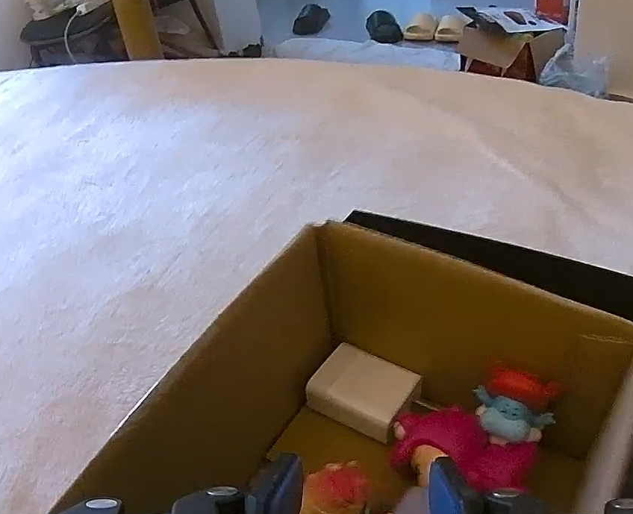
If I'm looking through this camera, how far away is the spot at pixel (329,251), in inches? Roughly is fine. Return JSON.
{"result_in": 10}

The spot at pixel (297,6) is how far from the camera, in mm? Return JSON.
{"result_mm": 2388}

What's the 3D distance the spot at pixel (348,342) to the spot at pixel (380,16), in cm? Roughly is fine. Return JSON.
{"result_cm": 189}

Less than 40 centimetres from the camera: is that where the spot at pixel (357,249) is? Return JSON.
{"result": true}

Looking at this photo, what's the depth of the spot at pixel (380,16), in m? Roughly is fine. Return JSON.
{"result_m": 1.91}

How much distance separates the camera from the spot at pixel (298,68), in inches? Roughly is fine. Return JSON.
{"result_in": 26}

